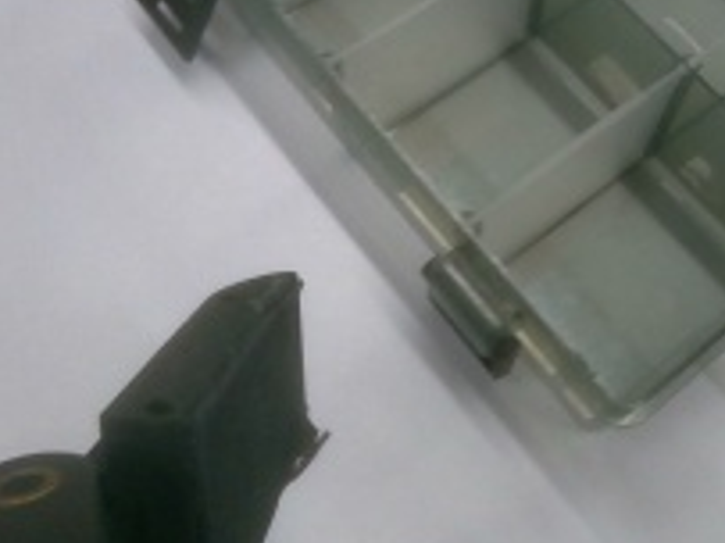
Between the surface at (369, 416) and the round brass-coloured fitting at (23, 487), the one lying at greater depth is the surface at (369, 416).
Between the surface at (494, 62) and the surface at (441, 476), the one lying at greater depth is the surface at (494, 62).
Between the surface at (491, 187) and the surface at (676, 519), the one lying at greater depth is the surface at (491, 187).
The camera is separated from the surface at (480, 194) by 20.2 centimetres.
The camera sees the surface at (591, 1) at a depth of 18.1 centimetres.
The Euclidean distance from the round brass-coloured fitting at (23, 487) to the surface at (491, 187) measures 15.3 centimetres.
